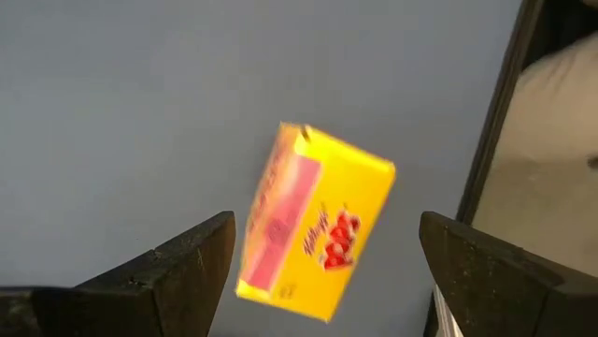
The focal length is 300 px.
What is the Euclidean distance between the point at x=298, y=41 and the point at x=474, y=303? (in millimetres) 211 mm
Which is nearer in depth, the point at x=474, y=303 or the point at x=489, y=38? The point at x=474, y=303
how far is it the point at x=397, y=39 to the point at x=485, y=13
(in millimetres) 81 mm
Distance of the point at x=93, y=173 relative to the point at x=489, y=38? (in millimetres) 338 mm
